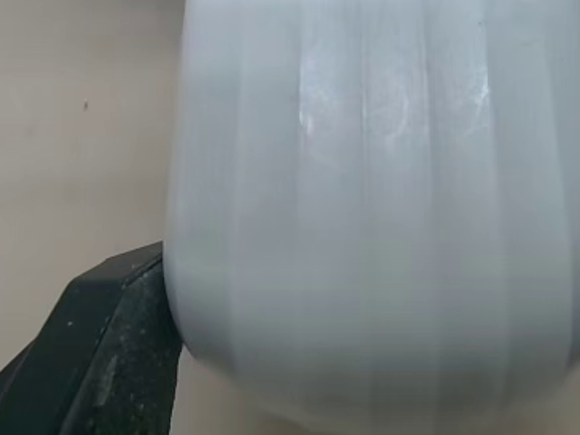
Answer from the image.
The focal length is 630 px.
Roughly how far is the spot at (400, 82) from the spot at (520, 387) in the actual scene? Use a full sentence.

As the crow flies, the spot at (400, 82) to the spot at (520, 387) is 3.9 cm.

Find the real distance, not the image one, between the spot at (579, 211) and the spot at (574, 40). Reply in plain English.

Straight-line distance, the spot at (579, 211) to the spot at (574, 40): 2.5 cm.

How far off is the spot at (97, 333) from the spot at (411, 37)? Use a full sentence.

The 3D distance between the spot at (411, 37) and the spot at (97, 333) comes to 5.1 cm.

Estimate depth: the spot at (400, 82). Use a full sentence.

From the lens, the spot at (400, 82) is about 7.7 cm away.

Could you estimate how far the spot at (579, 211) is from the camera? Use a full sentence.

In this image, the depth of the spot at (579, 211) is roughly 7.1 cm.

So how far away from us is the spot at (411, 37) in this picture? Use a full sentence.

In camera coordinates, the spot at (411, 37) has a depth of 7.9 cm.

